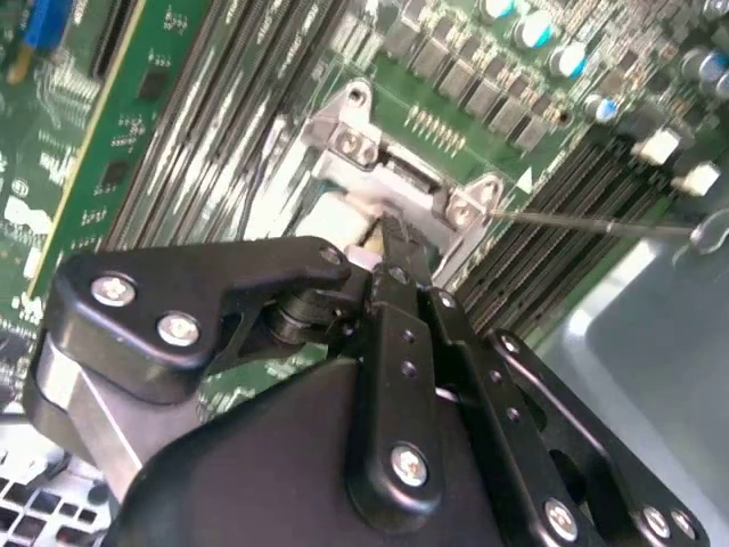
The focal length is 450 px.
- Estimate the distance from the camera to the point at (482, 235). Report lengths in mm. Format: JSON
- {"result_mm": 167}
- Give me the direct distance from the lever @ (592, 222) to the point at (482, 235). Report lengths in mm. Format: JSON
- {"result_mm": 41}
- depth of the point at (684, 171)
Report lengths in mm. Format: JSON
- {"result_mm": 142}
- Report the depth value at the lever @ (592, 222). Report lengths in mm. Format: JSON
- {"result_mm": 166}
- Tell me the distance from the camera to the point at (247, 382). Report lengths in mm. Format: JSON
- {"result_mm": 198}
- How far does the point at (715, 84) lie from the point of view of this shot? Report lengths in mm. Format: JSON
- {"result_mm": 139}
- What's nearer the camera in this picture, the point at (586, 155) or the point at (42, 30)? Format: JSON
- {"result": "point at (42, 30)"}
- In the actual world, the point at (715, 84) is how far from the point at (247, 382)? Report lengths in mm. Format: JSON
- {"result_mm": 201}
